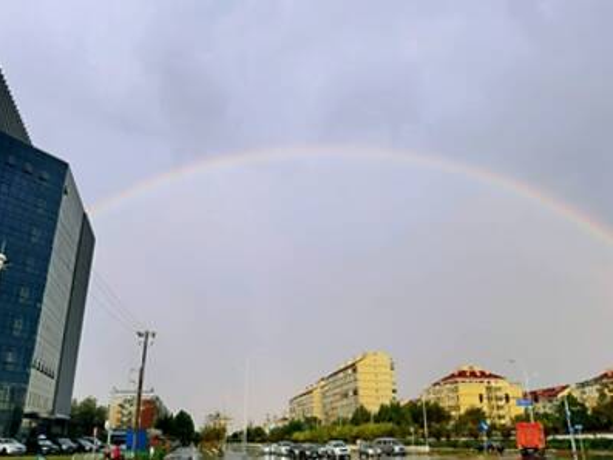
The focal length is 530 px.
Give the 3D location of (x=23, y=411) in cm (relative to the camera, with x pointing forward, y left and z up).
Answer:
(7395, 3989, -2559)

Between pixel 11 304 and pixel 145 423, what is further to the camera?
pixel 11 304

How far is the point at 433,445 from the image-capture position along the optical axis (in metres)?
72.8

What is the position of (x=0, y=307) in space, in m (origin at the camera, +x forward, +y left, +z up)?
(72.88, 42.58, -10.85)

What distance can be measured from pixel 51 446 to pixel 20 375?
1614cm

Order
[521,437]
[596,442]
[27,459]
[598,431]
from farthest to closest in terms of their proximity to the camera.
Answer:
[598,431] > [596,442] > [27,459] > [521,437]

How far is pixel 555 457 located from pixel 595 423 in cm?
3764

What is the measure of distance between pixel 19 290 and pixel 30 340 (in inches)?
287

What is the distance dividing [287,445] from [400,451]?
14923mm

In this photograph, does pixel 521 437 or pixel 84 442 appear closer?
pixel 521 437

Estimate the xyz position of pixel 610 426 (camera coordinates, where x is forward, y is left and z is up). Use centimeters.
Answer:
(6951, -3916, -2538)

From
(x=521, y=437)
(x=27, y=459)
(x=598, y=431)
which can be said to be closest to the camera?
(x=521, y=437)

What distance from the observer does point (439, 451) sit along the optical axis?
61499 mm

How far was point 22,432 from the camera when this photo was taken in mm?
75240

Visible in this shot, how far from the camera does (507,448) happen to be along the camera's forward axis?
62.2 m

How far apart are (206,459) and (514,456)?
30.2 metres

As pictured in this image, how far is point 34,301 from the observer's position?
77.4 meters

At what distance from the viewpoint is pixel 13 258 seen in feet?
245

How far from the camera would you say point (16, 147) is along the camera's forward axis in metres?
77.6

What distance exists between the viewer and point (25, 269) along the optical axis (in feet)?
251

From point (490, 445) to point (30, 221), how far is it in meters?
68.5

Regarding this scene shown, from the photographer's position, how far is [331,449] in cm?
4472

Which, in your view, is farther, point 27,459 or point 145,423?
point 145,423
